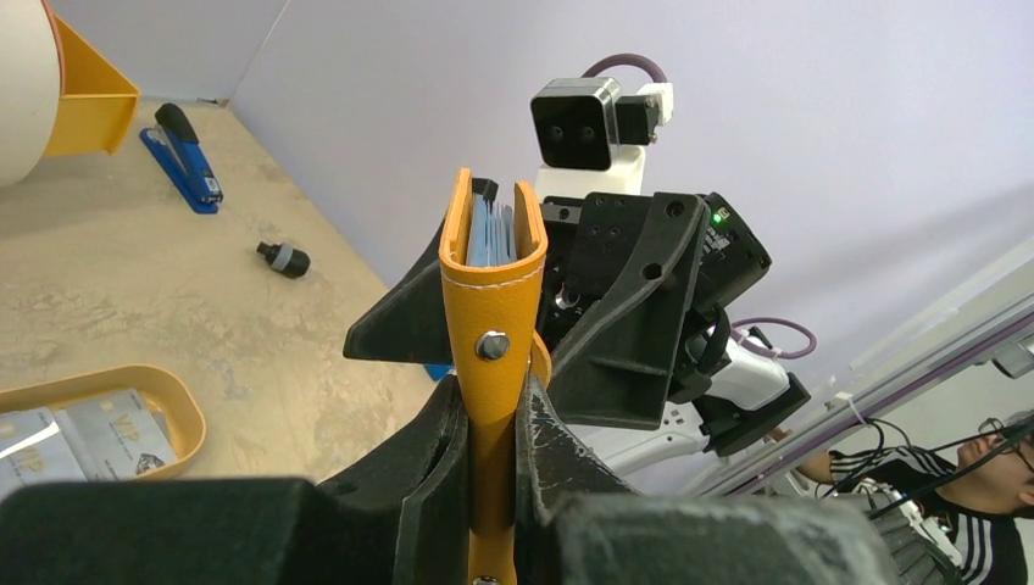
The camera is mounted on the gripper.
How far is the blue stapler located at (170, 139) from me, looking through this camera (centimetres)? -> 68.3 centimetres
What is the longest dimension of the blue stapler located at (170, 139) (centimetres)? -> 14.7 centimetres
